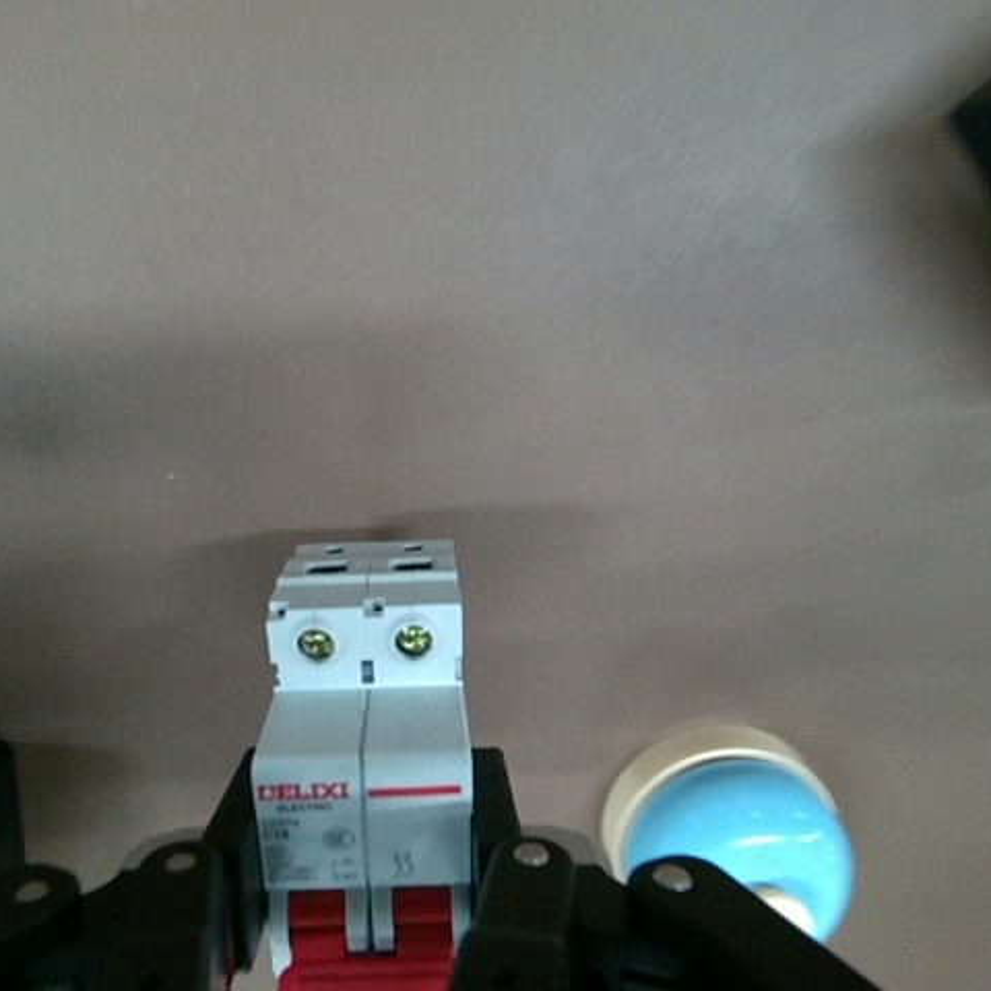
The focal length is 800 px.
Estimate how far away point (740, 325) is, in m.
0.200
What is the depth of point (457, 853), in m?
0.131
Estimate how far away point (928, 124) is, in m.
0.188
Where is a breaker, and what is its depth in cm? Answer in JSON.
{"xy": [364, 752], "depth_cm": 13.2}
